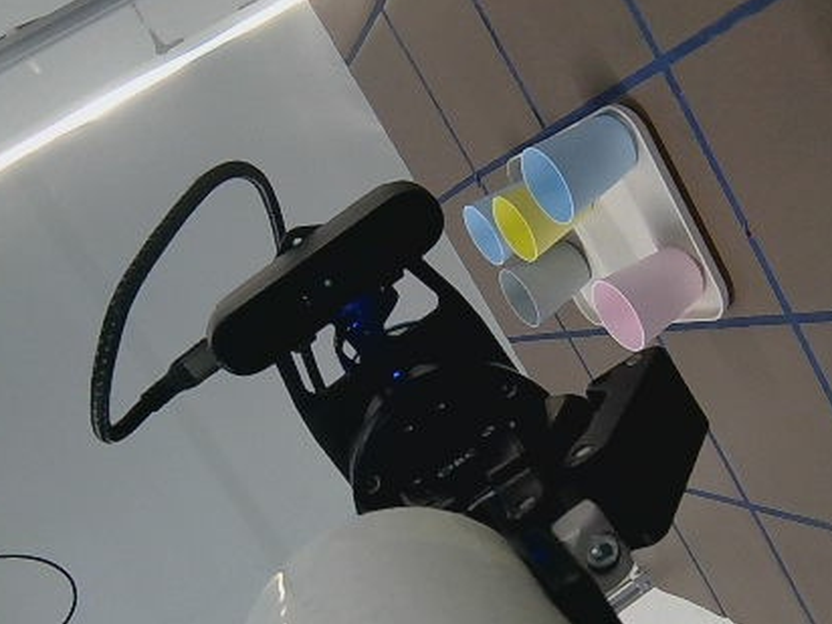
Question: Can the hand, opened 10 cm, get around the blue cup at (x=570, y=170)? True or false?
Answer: true

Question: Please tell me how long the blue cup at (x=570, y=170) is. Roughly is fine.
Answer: About 11 cm, I think.

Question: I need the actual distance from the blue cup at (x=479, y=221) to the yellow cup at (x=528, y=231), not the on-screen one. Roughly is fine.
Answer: 10 cm

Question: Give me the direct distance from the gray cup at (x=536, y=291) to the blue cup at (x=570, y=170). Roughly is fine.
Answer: Approximately 25 cm.

